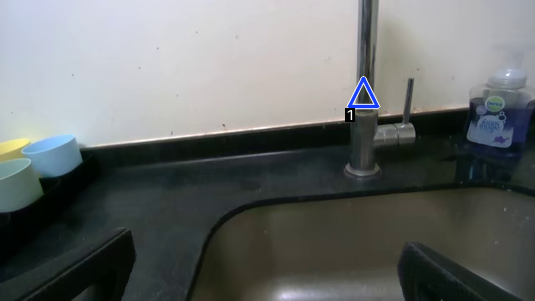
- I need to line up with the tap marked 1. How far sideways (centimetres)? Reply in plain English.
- For the tap marked 1: 10.8 centimetres right.
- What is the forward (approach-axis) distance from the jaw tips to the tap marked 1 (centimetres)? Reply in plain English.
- I'd say 28.6 centimetres.
